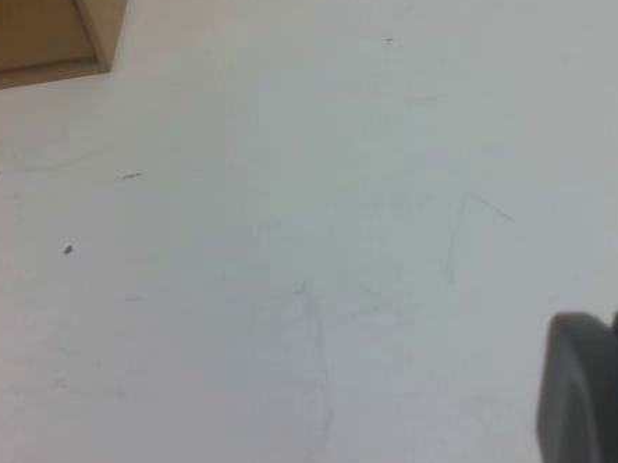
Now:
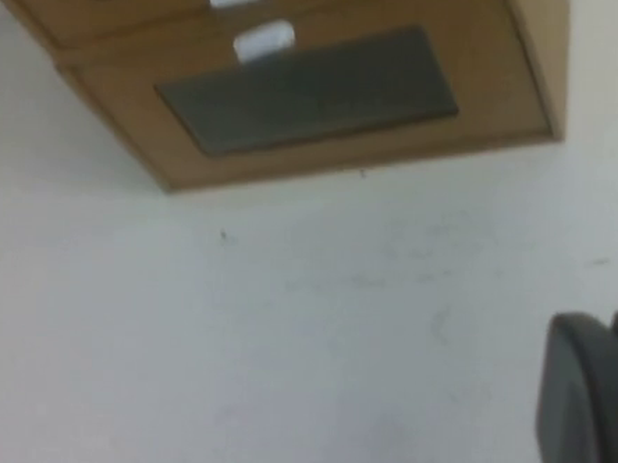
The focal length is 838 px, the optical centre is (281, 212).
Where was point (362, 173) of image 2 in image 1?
out of view
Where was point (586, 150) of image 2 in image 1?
[138, 84]
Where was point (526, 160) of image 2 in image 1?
[75, 95]
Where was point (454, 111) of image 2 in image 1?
out of view
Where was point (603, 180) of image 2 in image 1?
[150, 109]
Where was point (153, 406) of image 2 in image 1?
out of view
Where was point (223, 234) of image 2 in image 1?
out of view
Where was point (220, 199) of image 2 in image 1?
out of view
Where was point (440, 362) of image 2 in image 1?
out of view
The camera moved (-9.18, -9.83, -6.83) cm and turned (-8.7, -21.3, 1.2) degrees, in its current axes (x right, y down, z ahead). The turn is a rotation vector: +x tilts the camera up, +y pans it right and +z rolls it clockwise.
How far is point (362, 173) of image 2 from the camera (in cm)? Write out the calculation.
Same point in image 1: out of view, so can't triangulate
Estimated depth: about 55.8 cm
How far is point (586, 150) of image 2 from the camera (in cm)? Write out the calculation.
Same point in image 1: (138, 84)
Lens distortion: small
With the camera's turn undone = (138, 84) rotated by (8.7, 21.3, -1.2) degrees = (450, -53)
Parallax in y = -53 - 150 = -203 px
Pixels from centre = -53 - 212 = -265 px
Depth = (focal length * move down - pixels from centre * move ahead) / parallax = (838 * (-9.83) - (-265) * (-6.83)) / (-203) = (-8237.54 - 1809.95) / (-203) = -10047.49 / (-203) = 49.5 cm
